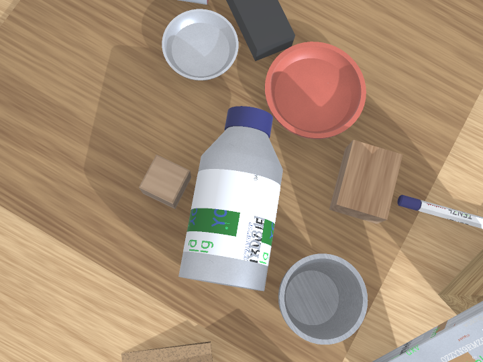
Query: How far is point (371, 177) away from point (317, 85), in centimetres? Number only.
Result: 7.9
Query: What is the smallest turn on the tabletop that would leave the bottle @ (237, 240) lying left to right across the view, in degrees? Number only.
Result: 81
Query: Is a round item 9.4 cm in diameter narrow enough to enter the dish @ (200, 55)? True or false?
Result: false
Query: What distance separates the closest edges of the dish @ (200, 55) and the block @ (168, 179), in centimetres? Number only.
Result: 6.1
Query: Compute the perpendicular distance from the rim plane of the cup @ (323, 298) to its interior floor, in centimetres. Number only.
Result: 3.7
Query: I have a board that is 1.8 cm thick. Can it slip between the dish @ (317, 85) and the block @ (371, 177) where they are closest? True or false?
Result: false
